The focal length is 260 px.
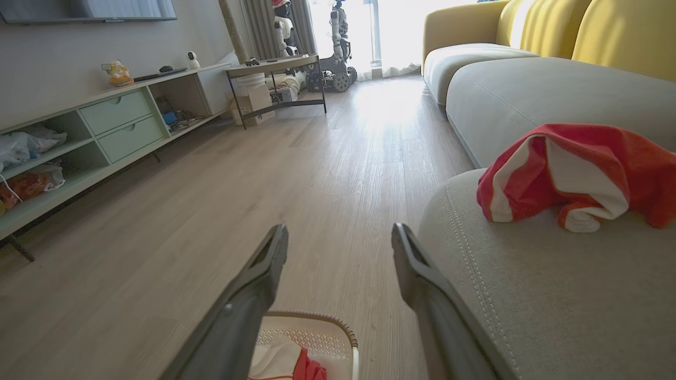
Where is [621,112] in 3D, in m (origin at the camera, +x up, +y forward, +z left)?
(0.169, 0.549, -0.623)

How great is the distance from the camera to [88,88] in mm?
1607

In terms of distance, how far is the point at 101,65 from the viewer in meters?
1.60

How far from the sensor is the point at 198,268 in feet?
2.88

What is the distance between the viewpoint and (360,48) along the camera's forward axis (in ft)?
11.94

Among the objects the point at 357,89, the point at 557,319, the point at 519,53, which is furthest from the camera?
the point at 357,89

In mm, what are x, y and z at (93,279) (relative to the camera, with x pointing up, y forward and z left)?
(-320, 910, 865)

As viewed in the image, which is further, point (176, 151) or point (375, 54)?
point (375, 54)

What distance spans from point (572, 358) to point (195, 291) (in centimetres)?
87.0

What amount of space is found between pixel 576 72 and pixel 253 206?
4.358ft

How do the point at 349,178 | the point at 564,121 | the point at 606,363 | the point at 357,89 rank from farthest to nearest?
1. the point at 357,89
2. the point at 349,178
3. the point at 564,121
4. the point at 606,363

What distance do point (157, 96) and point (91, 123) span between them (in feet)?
2.94

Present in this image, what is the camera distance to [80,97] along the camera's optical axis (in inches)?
61.33

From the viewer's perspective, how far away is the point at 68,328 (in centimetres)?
73.6

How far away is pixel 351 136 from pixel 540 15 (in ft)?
4.50

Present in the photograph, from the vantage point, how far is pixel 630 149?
0.23 m

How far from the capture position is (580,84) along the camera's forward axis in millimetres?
755

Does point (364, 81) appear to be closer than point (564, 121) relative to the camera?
No

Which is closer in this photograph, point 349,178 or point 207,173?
point 349,178

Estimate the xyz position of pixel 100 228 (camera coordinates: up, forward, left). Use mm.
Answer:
(-186, 1221, 1122)

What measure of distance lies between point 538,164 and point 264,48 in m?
3.93

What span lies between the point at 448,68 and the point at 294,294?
158.5 centimetres

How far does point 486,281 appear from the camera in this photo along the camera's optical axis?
0.929ft
